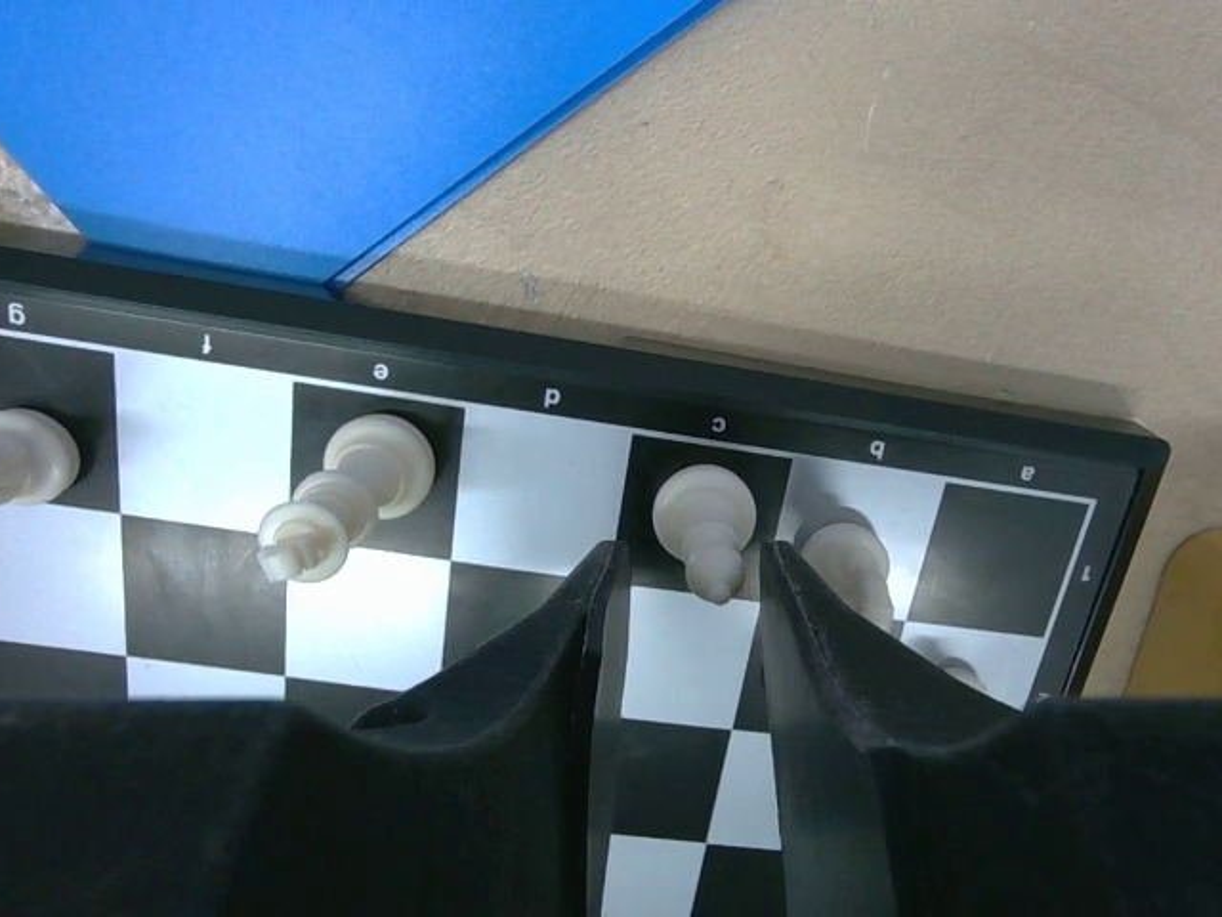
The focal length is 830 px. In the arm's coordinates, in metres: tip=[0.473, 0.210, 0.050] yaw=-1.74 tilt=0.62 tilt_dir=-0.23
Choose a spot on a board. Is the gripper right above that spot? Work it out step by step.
Board: pixel (83, 597)
Going straight down, the gripper lands at: (693, 556)
Gap right in the picture ~ -0.122 m
Gap up in the picture ~ -0.012 m
Picture right, in the arm's axes = (cos(yaw), sin(yaw)) = (cos(-1.74), sin(-1.74)) = (-0.168, -0.986)
Picture up, in the arm's axes = (-sin(yaw), cos(yaw)) = (0.986, -0.168)
Move = gap right * picture right + gap up * picture up = -0.122 * (-0.168, -0.986) + (-0.012) * (0.986, -0.168) = (0.009, 0.122) m
Target = tip + move = (0.473, 0.210) + (0.009, 0.122) = (0.482, 0.332) m
Length of the move = sqrt(0.009**2 + 0.122**2) = 0.122 m
Lined up (within 0.02 m)? 0.122 >= 0.02, so no
